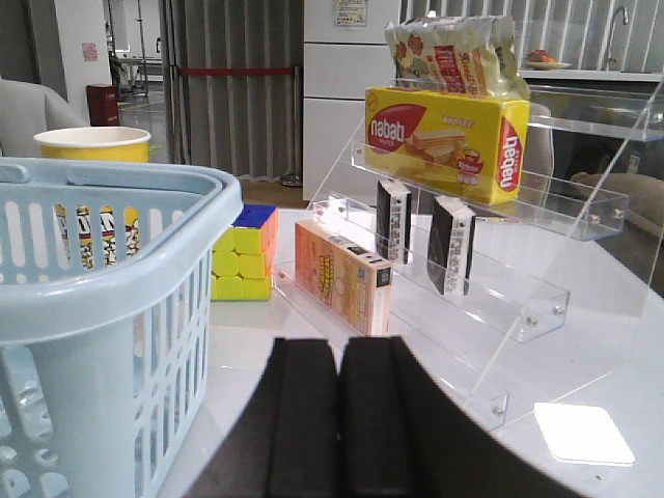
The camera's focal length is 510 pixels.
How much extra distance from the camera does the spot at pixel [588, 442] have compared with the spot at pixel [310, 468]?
31.4 cm
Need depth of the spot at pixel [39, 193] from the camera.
40.1 cm
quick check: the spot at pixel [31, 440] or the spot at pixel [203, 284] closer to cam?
The spot at pixel [31, 440]
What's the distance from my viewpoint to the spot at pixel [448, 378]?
45.8 cm
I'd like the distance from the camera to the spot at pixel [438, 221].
44.5 cm
